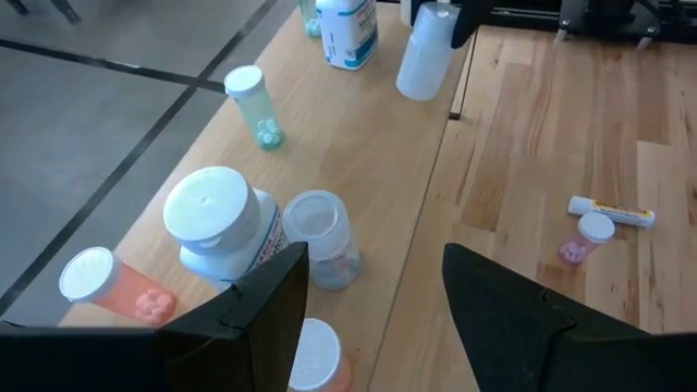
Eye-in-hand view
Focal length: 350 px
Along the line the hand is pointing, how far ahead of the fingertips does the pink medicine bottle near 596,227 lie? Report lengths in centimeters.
18.0
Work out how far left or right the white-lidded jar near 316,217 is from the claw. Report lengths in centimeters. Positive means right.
-2.7
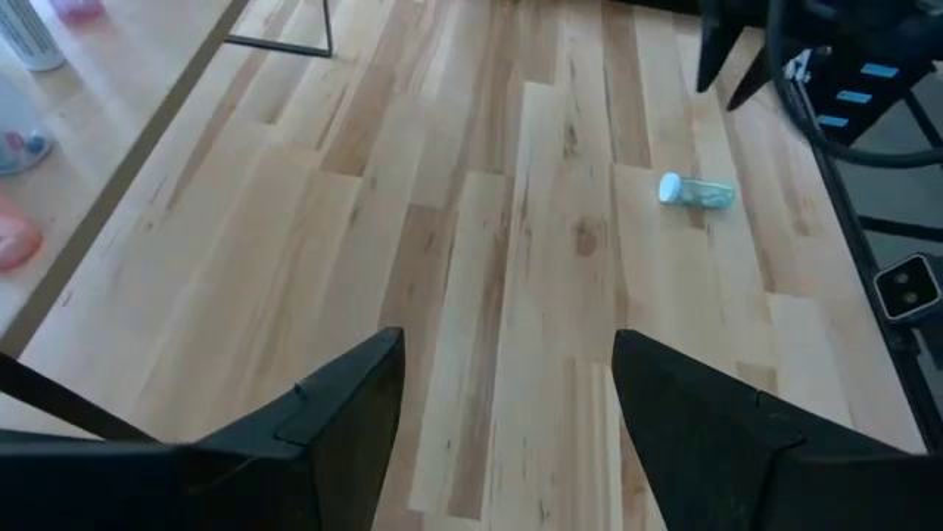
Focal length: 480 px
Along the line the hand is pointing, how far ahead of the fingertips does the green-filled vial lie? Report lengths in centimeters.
33.2
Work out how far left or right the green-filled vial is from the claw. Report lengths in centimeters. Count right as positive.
+17.7
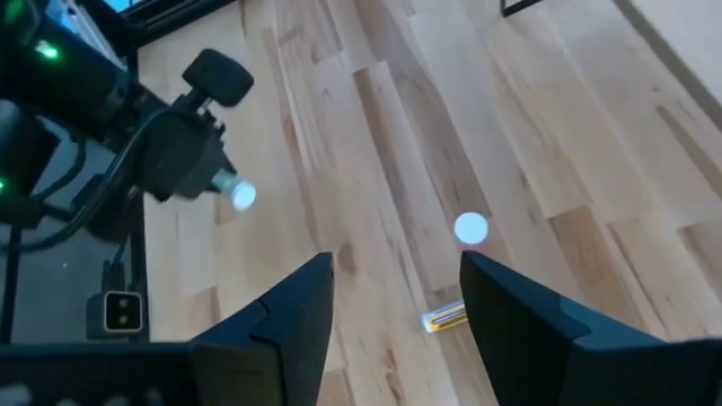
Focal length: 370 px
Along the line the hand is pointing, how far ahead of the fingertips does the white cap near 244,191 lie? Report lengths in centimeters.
26.4
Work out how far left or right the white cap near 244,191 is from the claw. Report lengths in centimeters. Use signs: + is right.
-14.0
